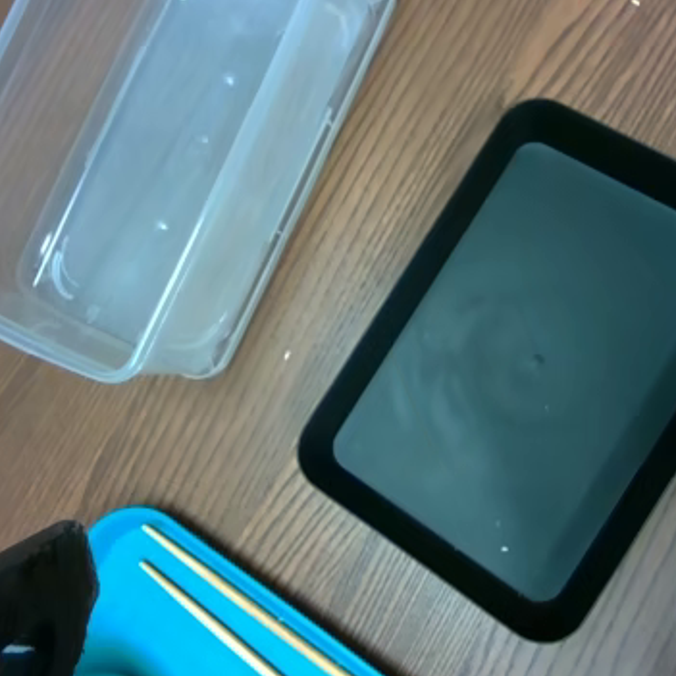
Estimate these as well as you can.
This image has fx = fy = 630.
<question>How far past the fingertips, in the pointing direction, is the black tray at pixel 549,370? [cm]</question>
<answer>26.9 cm.</answer>
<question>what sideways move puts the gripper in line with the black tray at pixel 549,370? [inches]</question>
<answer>Right 3.9 in.</answer>
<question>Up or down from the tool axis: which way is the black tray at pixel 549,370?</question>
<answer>Down.</answer>
